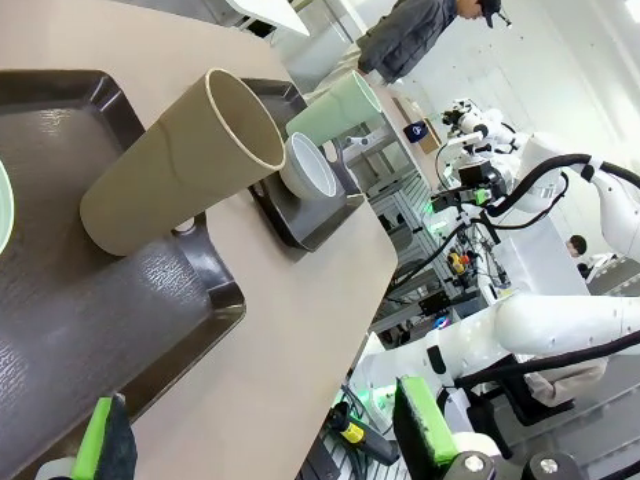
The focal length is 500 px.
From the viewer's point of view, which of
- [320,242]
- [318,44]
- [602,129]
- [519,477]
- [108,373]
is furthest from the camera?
[602,129]

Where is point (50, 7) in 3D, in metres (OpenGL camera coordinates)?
(-0.302, 0.261, -0.462)

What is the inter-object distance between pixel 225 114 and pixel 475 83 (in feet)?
16.923

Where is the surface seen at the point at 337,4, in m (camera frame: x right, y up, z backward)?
(0.159, 1.950, -3.838)

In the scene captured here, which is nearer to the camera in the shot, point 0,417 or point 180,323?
point 0,417

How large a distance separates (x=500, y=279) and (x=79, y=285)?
2553mm

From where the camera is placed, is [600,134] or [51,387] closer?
[51,387]

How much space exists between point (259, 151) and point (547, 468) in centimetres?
33.2

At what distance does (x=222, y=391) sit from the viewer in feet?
1.435

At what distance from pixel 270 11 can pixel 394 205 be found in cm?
137.9

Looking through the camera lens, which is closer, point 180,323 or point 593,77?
point 180,323

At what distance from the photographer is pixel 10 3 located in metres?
0.407

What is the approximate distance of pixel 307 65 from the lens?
4.241 metres

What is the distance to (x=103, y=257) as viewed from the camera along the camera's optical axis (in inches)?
15.03

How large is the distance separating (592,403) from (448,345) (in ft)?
11.742

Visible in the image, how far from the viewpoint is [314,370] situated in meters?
0.587

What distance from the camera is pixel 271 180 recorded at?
28.72 inches

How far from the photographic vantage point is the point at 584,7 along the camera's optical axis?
3.598 m

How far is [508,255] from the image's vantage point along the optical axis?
8.247 feet

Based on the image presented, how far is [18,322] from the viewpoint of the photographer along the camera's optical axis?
11.26 inches

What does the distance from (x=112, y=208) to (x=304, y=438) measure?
12.20 inches

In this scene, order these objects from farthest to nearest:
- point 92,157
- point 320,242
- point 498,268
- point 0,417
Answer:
point 498,268 → point 320,242 → point 92,157 → point 0,417

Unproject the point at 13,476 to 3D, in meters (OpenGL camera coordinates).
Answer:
(-0.177, -0.139, -0.229)
